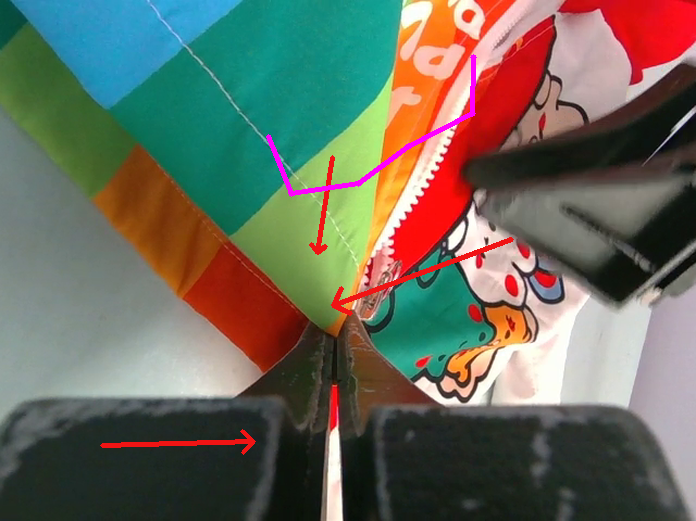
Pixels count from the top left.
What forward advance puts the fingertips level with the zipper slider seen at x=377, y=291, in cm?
2.6 centimetres
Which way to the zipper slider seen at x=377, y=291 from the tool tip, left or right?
right
